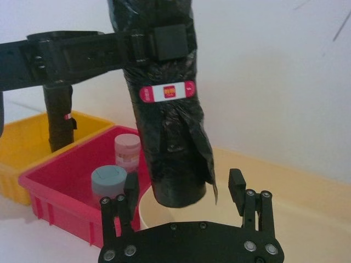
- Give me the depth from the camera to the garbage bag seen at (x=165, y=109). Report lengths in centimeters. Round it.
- It's roughly 14 cm from the lens.
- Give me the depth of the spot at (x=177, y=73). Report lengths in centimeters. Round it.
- It's roughly 13 cm from the lens.
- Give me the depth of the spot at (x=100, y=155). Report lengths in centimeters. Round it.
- It's roughly 44 cm from the lens.
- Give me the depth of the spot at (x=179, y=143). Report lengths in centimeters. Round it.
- It's roughly 15 cm from the lens.
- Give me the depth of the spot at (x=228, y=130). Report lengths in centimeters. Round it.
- It's roughly 47 cm from the lens.
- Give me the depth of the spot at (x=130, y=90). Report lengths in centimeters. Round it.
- It's roughly 14 cm from the lens.
